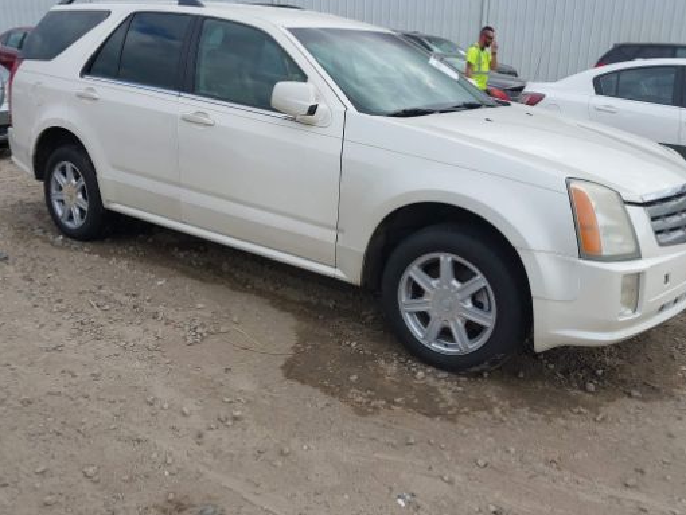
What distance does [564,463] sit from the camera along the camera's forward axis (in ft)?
9.50

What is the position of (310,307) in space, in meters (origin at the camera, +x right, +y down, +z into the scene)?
(-0.21, 0.31, 4.30)

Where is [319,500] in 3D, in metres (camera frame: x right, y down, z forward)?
(-0.09, 0.91, 2.62)

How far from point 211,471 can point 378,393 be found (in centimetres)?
93

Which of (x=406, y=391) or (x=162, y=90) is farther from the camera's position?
(x=162, y=90)

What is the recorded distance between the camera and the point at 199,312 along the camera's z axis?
4.15 m

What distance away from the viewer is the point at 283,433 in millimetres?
3014

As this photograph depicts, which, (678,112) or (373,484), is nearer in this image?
(373,484)

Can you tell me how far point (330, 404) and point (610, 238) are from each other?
1469 millimetres

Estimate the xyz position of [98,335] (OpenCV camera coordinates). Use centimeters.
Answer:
(-135, 43, 381)

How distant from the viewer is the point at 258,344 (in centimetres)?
380

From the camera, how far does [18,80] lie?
5.31m

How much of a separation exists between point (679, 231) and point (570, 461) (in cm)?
127

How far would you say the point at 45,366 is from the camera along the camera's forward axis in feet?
11.4

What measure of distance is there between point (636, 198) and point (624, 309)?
1.66 feet

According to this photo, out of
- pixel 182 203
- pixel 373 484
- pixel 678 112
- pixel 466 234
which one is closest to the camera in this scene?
pixel 373 484

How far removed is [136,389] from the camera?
330 cm

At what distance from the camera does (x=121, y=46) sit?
472cm

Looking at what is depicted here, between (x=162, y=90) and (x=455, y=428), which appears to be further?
(x=162, y=90)

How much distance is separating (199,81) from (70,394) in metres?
2.04

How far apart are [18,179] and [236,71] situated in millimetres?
4116

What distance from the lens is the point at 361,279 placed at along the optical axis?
371cm

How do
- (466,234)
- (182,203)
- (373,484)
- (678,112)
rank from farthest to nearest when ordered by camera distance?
(678,112) > (182,203) > (466,234) > (373,484)
